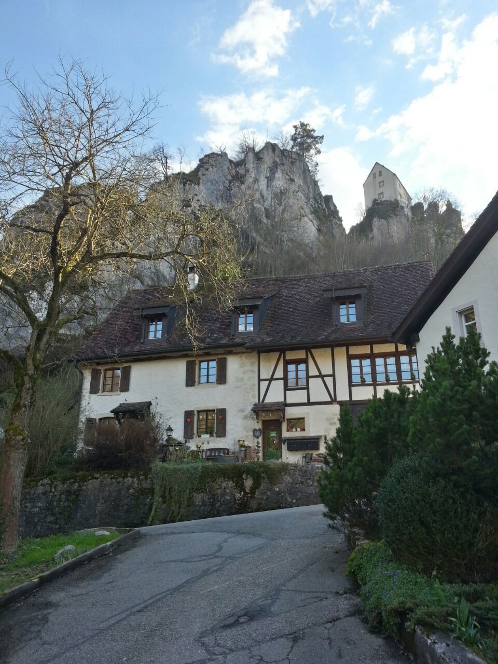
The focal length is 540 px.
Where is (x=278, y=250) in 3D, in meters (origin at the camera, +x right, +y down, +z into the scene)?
(2.55, -7.07, 47.31)

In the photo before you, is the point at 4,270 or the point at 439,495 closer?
the point at 439,495

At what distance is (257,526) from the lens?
37.6 ft

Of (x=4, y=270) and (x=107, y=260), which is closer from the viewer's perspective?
(x=4, y=270)

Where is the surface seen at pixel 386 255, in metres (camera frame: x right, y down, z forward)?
(11.16, -6.20, 44.00)

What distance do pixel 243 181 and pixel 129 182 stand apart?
50.4 metres

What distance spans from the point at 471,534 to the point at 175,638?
2.99 meters

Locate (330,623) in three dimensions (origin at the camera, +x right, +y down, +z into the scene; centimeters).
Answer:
(80, 287, 536)

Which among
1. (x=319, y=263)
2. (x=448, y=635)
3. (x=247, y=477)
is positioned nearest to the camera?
(x=448, y=635)

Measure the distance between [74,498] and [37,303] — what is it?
661cm

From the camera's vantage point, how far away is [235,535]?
10.5 metres

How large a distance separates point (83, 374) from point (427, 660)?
2126cm

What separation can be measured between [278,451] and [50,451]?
26.7 feet

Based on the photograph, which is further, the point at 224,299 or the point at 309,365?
the point at 309,365

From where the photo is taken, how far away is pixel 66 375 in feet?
84.5

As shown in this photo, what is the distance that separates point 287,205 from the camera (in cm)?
5484

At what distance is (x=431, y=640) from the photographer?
4.05 m

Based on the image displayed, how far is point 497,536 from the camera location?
5.09 metres

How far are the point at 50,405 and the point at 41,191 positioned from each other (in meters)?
9.31

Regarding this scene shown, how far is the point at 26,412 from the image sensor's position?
32.4 feet

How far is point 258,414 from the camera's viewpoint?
828 inches

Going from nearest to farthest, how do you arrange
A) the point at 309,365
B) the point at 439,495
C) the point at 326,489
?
the point at 439,495, the point at 326,489, the point at 309,365

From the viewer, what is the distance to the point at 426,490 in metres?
5.41
